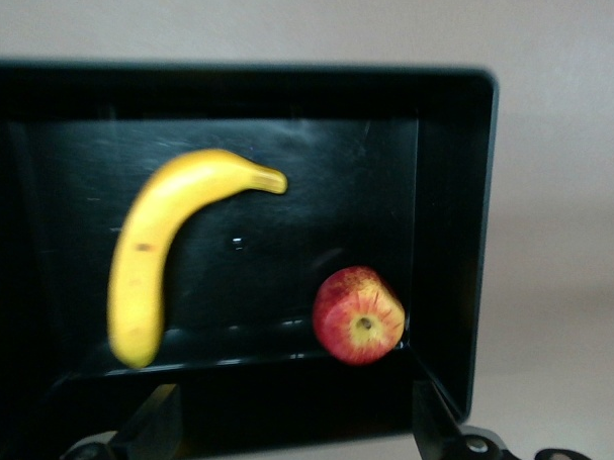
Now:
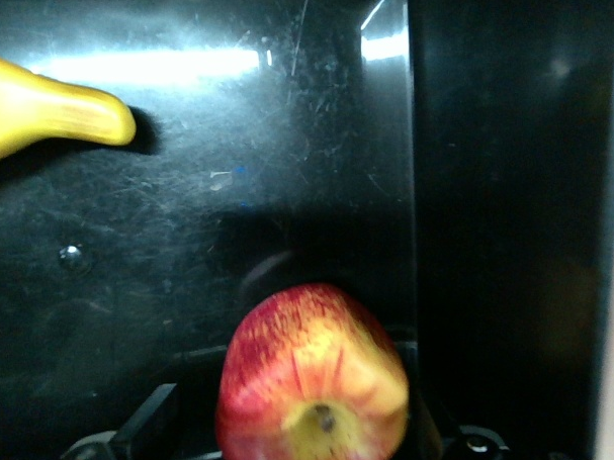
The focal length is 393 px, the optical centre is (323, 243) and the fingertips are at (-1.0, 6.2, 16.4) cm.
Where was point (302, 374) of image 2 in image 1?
[360, 301]
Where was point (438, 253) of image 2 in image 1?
[424, 254]
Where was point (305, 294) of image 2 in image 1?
[359, 269]
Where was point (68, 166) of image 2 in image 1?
[244, 199]
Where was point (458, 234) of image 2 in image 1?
[433, 245]
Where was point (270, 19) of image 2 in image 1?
[349, 133]
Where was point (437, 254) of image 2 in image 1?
[423, 255]
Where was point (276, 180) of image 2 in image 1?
[344, 212]
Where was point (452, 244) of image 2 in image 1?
[430, 250]
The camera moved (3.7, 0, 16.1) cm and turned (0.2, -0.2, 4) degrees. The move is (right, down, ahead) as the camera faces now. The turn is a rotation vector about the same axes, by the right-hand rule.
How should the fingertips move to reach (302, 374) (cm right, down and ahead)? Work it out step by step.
Match in image 1: (360, 301)
Lens distortion: small
Without the rotation = (360, 301) rotated by (-0.2, 0.2, -4) degrees = (365, 300)
Disparity in y = 300 − 374 = -74 px
Pixels from centre = 300 − 243 = 57 px
Depth = (focal length × move down − pixels from centre × move ahead) / disparity = (393 × 0 − 57 × 16.1) / (-74) = (0 − 917.7) / (-74) = -917.7 / (-74) = 12.4 cm
Right of the camera = (x − centre x) × depth / focal length = (302 − 323) × 12.4 / 393 = -0.7 cm
Down from the camera = (y − centre y) × depth / focal length = (374 − 243) × 12.4 / 393 = 4.1 cm
From the fingertips = (right, down, depth) − fingertips = (-0.7, 4.1, 12.4) − (-1.0, 6.2, 16.4) = (0.3, -2.1, -4.0) cm
Between the fingers? no
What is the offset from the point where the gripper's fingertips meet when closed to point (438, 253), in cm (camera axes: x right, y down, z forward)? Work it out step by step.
Match in image 1: (424, 254)
Lens distortion: small
Without the rotation = (424, 254) rotated by (-0.2, 0.2, -4) degrees = (426, 248)
Disparity in x = 426 − 438 = -12 px
Pixels from centre = 426 − 323 = 103 px
Depth = (focal length × move right − pixels from centre × move ahead) / disparity = (393 × 3.7 − 103 × 16.1) / (-12) = (1454.1 − 1658.3) / (-12) = -204.2 / (-12) = 17.0 cm
Right of the camera = (x − centre x) × depth / focal length = (438 − 323) × 17.0 / 393 = 5.0 cm
Down from the camera = (y − centre y) × depth / focal length = (253 − 243) × 17.0 / 393 = 0.4 cm
From the fingertips = (right, down, depth) − fingertips = (5.0, 0.4, 17.0) − (-1.0, 6.2, 16.4) = (6.0, -5.8, 0.6) cm
Between the fingers? no
